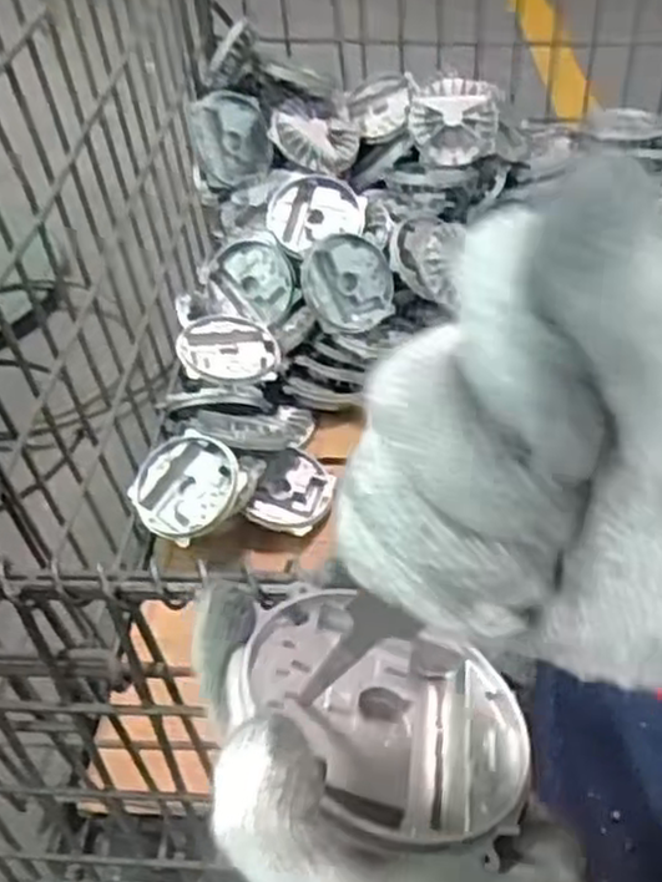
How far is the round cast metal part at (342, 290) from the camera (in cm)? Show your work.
Edge pixels: (346, 233), (346, 334)
True span ≈ 11.7 cm
Apparent span = 334 − 233 = 101 px
Focal length ≈ 910 px
Distance from the camera = focal length × true span ÷ apparent span = 910 × 11.7 ÷ 101 = 105.4 cm
